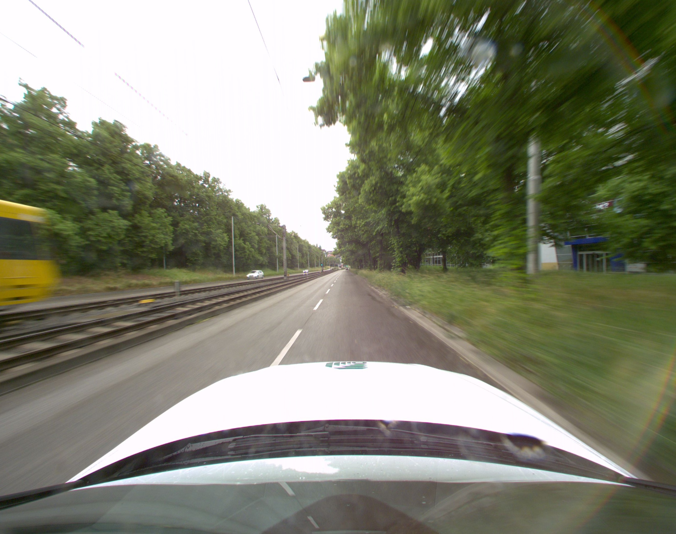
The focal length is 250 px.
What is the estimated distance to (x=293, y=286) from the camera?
2057cm

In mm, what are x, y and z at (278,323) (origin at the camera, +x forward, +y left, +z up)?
(6956, 1777, -1571)

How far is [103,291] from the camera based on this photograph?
19.7 meters

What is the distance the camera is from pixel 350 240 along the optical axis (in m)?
34.3

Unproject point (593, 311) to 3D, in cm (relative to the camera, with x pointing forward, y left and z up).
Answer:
(447, -443, -80)

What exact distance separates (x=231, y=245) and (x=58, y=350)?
147 ft

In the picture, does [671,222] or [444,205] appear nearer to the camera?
[444,205]

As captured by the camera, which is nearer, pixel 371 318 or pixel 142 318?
pixel 371 318

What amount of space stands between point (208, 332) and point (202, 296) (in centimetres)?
923

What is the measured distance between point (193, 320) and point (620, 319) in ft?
29.4

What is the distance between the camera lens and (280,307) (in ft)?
32.8

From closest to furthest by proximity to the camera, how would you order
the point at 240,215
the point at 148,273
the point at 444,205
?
the point at 444,205, the point at 148,273, the point at 240,215

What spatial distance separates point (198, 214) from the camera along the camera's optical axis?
38.8 metres

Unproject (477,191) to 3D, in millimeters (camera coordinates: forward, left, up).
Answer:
(5214, -2770, 1502)

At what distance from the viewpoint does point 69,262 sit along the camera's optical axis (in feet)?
29.0

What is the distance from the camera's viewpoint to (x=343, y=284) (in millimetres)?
22760

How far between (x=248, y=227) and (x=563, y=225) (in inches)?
2286

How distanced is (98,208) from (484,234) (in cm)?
3278

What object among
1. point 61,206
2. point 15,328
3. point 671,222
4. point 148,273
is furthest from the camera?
point 148,273

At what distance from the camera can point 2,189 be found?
16877mm

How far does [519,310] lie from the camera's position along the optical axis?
4.03 metres

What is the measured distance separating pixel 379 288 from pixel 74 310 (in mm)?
14411

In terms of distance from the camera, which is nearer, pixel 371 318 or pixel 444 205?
pixel 371 318
